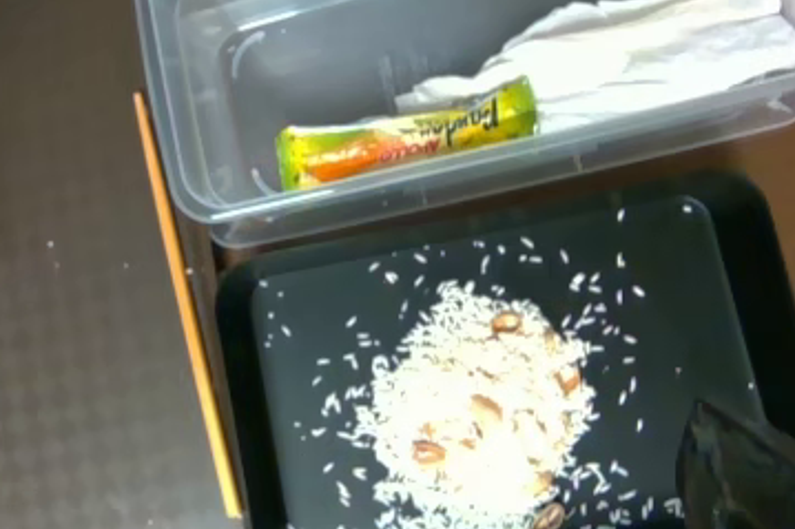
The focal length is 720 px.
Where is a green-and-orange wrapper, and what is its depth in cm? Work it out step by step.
Position in the image: (333, 153)
Endpoints: (279, 161), (535, 107)
Apparent size = sqrt((535 - 279)**2 + (161 - 107)**2) = 262 px
Real size ~ 13.2 cm
Distance from the camera = focal length * real size / apparent size = 720 * 13.2 / 262 = 36.3 cm
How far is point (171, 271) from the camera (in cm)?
40.2
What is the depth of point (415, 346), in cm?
37.8
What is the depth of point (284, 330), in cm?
39.0
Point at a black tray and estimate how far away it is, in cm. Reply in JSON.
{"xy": [723, 353], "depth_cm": 35.9}
